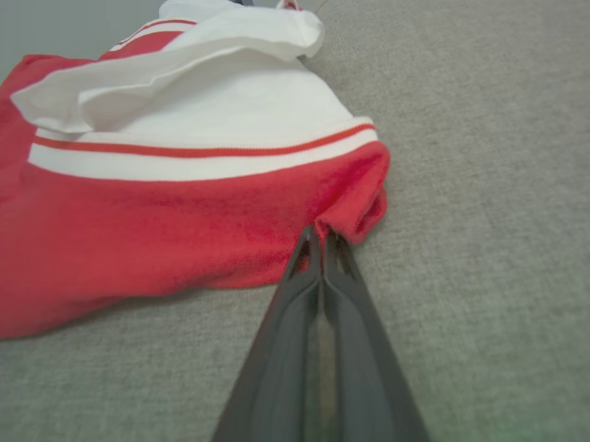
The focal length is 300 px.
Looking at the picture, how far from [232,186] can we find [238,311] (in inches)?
1.56

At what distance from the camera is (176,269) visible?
0.097 metres

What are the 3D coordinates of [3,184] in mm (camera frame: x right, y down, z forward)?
(-133, -17, 145)

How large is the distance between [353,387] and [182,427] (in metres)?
0.053

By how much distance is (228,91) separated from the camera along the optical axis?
124 mm

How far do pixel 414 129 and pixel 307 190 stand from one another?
5.7 centimetres

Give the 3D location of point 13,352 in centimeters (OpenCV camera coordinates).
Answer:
(-9.9, 4.6, 11.1)

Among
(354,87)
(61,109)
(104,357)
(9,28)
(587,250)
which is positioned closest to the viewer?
(587,250)

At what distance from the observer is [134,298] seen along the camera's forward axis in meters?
0.108

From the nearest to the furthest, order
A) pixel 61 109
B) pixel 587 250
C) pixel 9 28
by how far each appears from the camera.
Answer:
pixel 587 250 → pixel 61 109 → pixel 9 28

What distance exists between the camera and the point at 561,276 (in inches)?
2.95

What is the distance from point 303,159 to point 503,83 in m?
0.099

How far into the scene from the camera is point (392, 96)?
0.438ft

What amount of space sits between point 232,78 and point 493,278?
120mm

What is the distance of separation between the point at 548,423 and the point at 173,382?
0.096 m

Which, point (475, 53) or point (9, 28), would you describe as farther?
point (9, 28)

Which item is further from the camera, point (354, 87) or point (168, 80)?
point (354, 87)

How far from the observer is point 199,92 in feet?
0.411

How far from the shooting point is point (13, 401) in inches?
3.95

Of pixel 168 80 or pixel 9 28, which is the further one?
pixel 9 28

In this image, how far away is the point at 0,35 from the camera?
55.1 cm

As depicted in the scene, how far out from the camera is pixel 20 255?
10.8 cm

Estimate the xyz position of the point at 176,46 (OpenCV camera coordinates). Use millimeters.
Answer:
(-47, -69, 121)
